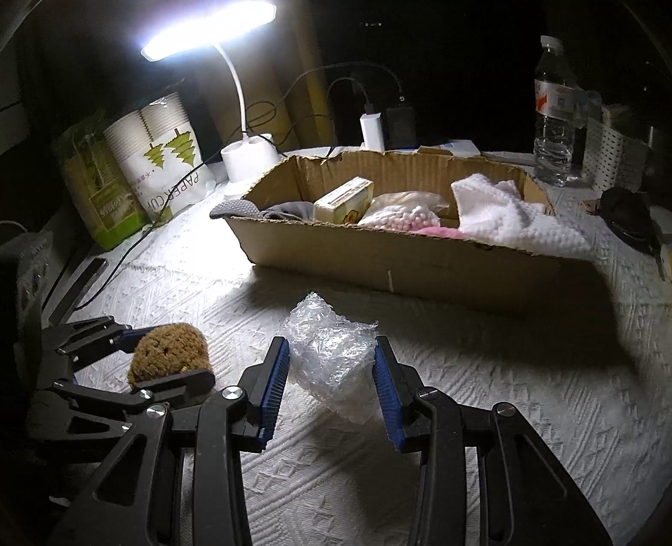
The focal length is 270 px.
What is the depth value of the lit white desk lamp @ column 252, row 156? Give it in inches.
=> ~15.3 inches
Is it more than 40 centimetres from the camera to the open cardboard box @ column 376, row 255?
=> No
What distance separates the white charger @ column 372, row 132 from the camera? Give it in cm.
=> ~33.8 centimetres
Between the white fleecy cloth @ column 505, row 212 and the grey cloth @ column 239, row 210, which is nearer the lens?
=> The white fleecy cloth
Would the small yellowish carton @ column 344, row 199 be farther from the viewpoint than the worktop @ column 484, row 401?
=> Yes
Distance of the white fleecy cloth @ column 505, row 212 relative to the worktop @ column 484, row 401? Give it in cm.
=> ~11.8 centimetres
